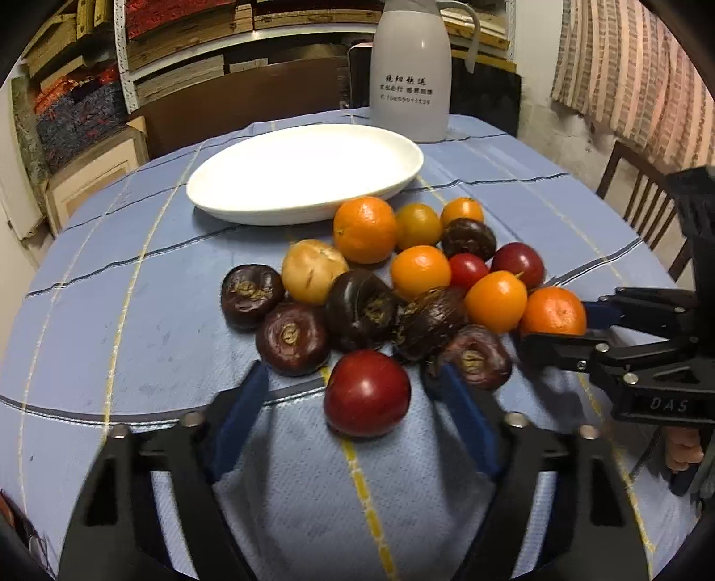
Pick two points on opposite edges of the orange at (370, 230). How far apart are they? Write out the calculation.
Actual span: about 4.2 cm
Edges: (333, 230), (397, 230)
Apparent span = 397 - 333 = 64 px
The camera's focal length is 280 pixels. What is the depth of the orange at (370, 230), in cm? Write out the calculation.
Depth = focal length * actual span / apparent span = 280 * 4.2 / 64 = 18.4 cm
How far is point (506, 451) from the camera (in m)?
0.061
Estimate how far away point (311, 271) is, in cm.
14.8
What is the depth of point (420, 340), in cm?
12.7
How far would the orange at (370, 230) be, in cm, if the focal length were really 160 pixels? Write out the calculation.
Depth = focal length * actual span / apparent span = 160 * 4.2 / 64 = 10.5 cm
